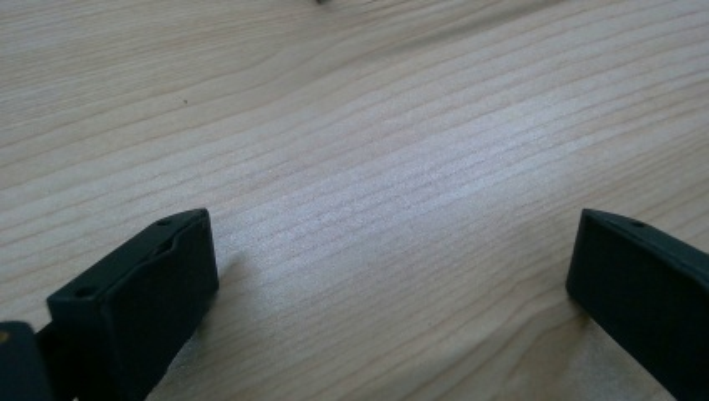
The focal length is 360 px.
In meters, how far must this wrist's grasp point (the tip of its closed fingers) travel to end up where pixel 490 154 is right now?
0.039

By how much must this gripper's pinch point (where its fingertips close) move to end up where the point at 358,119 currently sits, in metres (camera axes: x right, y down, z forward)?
(-0.009, -0.033, 0.008)

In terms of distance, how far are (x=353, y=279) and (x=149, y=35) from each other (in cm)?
12.2

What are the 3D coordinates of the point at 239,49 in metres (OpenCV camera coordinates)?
(-0.042, -0.056, 0.135)

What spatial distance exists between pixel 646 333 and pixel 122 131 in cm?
14.8

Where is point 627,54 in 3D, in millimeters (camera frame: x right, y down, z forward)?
(103, -54, 134)

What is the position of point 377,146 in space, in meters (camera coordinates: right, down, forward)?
(0.008, -0.017, 0.116)

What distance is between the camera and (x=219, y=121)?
120 millimetres

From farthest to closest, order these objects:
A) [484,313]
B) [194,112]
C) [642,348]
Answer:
1. [194,112]
2. [484,313]
3. [642,348]

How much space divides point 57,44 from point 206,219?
0.375 feet

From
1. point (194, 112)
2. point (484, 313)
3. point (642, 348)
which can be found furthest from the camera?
point (194, 112)

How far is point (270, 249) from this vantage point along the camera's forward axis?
0.102 metres

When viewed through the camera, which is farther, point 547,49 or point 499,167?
point 547,49

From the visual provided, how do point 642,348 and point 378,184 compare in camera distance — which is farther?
point 378,184

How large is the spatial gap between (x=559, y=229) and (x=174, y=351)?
0.103 meters

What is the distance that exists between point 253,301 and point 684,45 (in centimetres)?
17.8

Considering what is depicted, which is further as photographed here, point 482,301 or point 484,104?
point 484,104

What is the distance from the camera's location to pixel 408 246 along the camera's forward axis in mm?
102

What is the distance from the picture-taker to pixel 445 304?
0.312 feet

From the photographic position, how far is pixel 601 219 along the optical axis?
76 mm

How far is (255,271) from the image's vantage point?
9.9cm

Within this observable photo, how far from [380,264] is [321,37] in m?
0.090

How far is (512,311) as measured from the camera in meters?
0.094

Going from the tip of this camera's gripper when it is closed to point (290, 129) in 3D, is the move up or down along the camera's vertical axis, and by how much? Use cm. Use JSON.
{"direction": "up", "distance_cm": 3.0}

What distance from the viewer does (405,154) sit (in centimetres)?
11.5

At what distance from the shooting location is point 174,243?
0.070 metres

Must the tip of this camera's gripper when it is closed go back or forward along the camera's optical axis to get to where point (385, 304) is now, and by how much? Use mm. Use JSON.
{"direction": "back", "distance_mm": 17}
